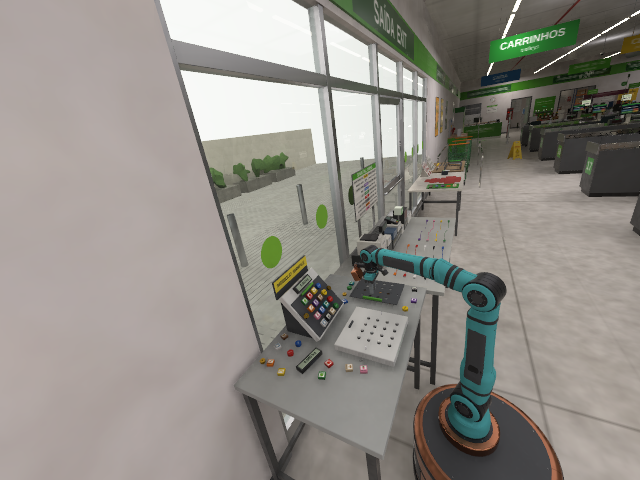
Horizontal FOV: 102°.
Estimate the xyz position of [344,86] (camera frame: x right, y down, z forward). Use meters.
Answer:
(0.191, -1.197, 2.022)

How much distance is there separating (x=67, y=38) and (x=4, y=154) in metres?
0.321

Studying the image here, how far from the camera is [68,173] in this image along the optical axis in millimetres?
648

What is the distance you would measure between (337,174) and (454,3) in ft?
17.427

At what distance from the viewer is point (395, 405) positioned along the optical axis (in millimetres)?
984

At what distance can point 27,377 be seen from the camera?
23.95 inches

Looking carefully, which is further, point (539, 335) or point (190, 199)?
point (539, 335)

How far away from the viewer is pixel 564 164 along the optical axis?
6.564 metres

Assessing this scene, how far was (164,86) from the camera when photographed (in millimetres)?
834

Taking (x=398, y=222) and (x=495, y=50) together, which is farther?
(x=495, y=50)

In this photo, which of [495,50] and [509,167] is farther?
[509,167]

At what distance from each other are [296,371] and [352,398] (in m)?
0.285

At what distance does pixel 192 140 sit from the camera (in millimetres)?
930

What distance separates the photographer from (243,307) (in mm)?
1206

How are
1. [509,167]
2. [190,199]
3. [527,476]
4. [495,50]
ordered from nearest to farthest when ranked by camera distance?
[190,199]
[527,476]
[495,50]
[509,167]

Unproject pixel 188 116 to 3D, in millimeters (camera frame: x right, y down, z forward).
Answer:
(-462, -434, 911)

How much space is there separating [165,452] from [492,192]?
7.210 metres

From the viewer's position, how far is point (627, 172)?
15.041 feet

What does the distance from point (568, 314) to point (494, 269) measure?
0.898 metres

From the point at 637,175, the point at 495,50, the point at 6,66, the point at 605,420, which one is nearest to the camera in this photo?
the point at 6,66

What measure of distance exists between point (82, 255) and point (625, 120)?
40.249 ft

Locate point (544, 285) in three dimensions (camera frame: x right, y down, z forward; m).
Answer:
(2.445, 0.495, 2.824)

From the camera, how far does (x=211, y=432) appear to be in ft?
3.579
